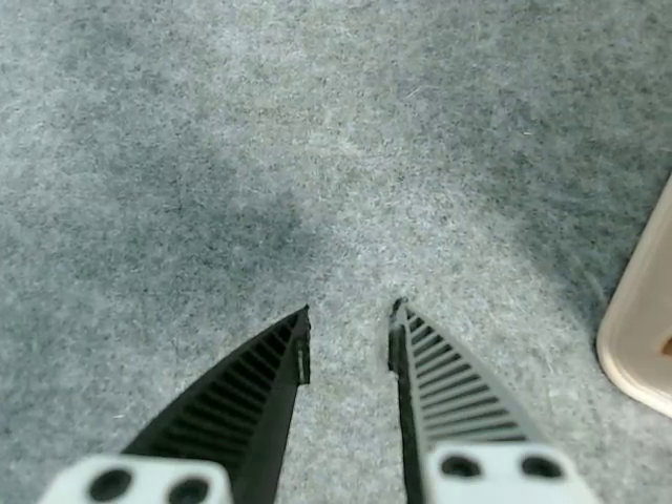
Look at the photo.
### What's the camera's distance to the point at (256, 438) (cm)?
8.8

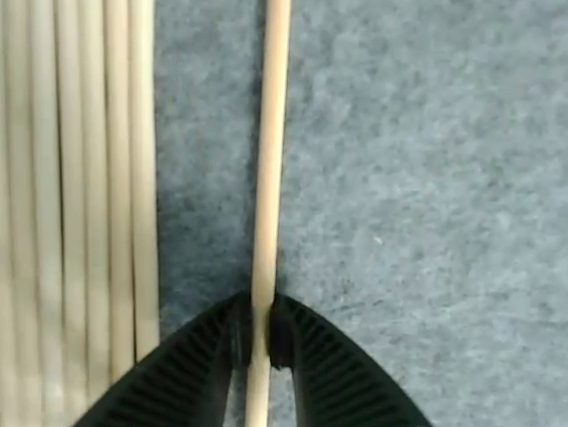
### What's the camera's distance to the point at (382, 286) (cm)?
14.3

